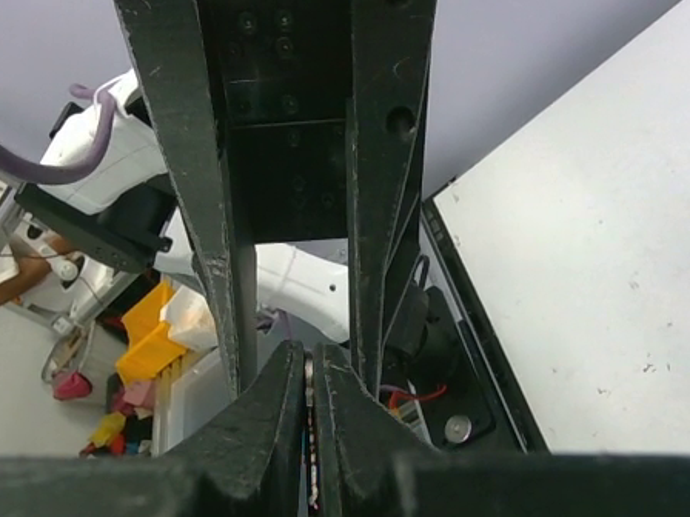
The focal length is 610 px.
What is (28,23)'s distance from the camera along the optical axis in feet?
2.026

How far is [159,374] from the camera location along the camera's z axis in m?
1.086

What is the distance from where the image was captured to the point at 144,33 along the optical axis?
0.507 feet

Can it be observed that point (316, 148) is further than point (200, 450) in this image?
Yes

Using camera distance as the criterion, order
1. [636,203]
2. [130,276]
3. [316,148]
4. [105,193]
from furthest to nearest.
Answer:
[130,276]
[636,203]
[105,193]
[316,148]

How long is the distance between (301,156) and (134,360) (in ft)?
3.131

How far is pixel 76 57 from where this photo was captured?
64.7 centimetres

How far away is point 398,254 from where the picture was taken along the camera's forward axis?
0.190m

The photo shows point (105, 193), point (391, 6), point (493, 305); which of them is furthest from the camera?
point (493, 305)

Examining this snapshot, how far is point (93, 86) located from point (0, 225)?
1.116 ft

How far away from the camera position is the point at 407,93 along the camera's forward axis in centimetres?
16.4

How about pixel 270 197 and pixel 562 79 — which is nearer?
pixel 270 197

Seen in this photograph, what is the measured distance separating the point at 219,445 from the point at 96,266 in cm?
147.6

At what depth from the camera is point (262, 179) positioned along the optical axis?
188mm

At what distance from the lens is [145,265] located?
528 mm

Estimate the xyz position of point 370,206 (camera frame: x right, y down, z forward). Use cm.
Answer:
(0.7, -1.4, 16.6)

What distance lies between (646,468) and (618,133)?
70.2cm

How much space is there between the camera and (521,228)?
0.687m

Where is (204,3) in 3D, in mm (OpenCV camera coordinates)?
(-36, -66, 157)

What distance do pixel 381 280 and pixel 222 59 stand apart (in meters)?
0.074

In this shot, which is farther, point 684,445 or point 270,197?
point 684,445

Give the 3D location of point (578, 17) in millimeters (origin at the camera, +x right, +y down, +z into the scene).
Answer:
(277, -287, 738)

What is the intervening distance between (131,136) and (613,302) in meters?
0.442
